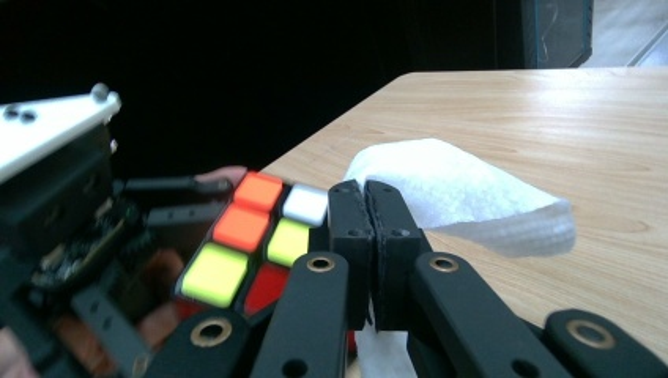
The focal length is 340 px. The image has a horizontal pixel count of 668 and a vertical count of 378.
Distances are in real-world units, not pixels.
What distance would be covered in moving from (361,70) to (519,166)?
3.488 feet

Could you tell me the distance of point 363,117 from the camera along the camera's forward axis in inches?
20.96

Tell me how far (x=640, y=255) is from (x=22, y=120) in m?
0.314

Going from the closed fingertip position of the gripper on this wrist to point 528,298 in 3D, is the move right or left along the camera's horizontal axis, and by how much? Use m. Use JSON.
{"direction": "right", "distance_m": 0.112}

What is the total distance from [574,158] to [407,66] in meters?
1.233

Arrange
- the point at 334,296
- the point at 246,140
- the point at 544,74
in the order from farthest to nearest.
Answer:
the point at 246,140, the point at 544,74, the point at 334,296

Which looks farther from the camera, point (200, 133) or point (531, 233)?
point (200, 133)

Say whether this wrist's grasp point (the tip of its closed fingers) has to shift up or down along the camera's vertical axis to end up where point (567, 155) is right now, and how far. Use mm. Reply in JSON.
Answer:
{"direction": "up", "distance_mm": 36}

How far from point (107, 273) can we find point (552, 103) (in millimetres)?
432

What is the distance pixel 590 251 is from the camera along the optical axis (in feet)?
0.725

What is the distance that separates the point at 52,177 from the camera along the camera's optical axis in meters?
0.121

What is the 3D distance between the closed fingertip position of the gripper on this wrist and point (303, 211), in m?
0.023

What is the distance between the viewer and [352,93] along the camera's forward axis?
127.1cm

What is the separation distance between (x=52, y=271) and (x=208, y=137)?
87.3cm

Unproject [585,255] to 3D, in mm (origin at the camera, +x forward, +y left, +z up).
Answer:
(220, -163, -43)

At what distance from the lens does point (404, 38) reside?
136.9 cm

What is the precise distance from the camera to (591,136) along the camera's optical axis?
31.0 cm

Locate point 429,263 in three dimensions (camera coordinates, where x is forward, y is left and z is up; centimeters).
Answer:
(7.0, -2.0, -1.5)

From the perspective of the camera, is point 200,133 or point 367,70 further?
point 367,70

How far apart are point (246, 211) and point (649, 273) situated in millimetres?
231

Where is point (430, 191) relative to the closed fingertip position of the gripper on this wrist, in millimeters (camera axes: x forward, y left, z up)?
(14, -27, 6)

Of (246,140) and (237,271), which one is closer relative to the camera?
(237,271)

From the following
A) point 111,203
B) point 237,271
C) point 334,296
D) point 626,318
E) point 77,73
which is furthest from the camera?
point 77,73

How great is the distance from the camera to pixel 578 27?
4.926 ft

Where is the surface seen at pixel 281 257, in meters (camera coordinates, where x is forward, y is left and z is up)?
(0.115, 0.017, -0.023)

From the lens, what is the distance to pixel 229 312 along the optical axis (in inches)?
2.31

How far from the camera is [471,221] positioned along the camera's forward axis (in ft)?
0.422
